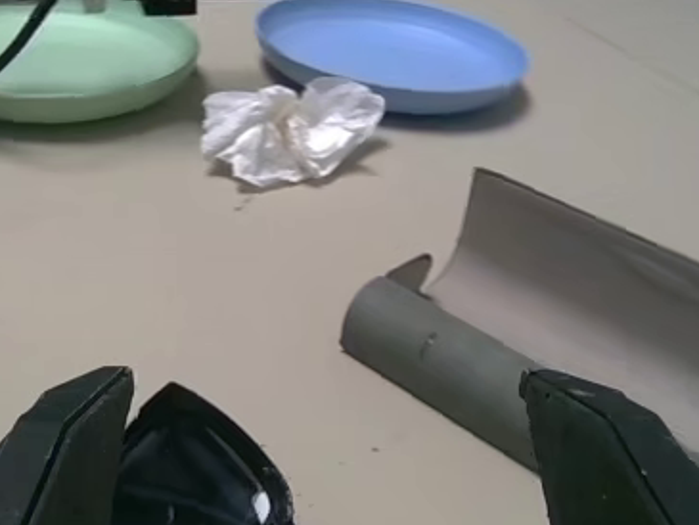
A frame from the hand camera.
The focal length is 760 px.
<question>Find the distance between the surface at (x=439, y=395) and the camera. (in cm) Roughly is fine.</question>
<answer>Maybe 27 cm.</answer>
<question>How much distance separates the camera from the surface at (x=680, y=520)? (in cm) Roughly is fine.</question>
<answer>It's about 9 cm away.</answer>
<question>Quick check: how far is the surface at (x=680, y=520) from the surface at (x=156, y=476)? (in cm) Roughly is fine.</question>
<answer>Estimated: 15 cm.</answer>
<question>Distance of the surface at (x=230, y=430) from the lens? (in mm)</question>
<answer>Roughly 221 mm.</answer>
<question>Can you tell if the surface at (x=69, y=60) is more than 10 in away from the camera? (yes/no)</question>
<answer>yes</answer>
